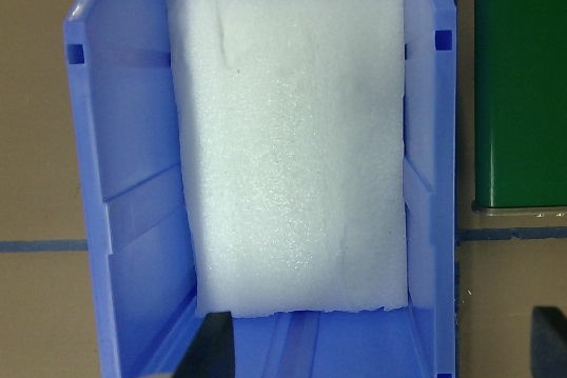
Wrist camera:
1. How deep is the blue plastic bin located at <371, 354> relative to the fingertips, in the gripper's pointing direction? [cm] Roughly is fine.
16
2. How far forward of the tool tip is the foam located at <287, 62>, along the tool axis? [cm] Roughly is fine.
21
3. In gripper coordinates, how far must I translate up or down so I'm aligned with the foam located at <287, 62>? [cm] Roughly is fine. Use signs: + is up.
10
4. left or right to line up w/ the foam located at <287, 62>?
left
